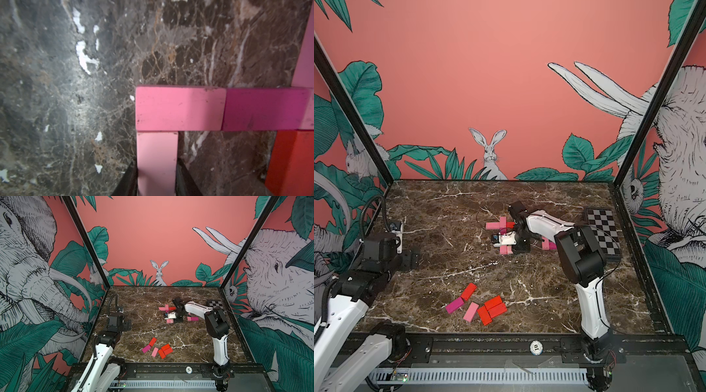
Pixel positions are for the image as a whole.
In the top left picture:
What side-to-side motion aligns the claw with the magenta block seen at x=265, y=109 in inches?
3.0 inches right
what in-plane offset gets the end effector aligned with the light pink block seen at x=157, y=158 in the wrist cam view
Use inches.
0.0 inches right / 0.6 inches up
